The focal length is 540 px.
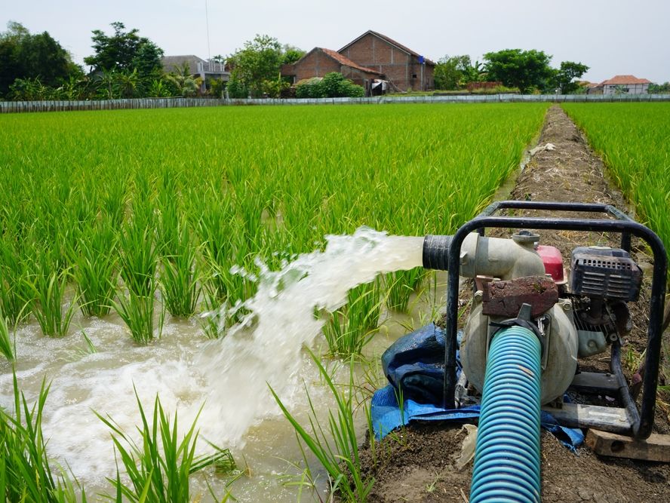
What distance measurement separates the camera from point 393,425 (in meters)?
1.41

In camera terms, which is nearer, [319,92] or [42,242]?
[42,242]

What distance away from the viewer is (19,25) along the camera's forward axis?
51.4 m

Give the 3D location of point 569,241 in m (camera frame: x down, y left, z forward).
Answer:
(-0.05, -1.28, 2.97)

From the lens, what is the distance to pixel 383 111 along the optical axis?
1881 cm

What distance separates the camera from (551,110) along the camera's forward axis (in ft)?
67.5

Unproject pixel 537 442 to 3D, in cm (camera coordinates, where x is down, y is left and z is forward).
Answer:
(32, -34, 92)

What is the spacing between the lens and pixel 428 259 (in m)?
1.35

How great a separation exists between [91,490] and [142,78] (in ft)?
126

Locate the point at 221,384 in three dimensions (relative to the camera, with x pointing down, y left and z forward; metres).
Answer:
(0.44, 0.37, 1.79)

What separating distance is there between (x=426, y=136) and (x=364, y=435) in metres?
6.35

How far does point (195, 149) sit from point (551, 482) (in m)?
5.58

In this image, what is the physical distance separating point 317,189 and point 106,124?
9665 mm

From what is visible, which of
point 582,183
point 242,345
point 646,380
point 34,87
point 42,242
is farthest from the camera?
point 34,87

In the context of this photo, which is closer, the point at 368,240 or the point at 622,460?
the point at 622,460

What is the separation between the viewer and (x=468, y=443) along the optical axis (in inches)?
49.3

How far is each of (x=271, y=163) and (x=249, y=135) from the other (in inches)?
126

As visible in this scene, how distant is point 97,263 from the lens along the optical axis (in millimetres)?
2256

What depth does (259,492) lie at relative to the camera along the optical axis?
1.30 m

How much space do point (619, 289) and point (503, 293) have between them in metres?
0.27

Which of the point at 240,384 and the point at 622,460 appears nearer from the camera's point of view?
the point at 622,460

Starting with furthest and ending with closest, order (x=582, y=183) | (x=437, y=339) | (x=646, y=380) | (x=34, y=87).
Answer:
(x=34, y=87)
(x=582, y=183)
(x=437, y=339)
(x=646, y=380)

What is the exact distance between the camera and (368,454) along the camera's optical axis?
1.37 m
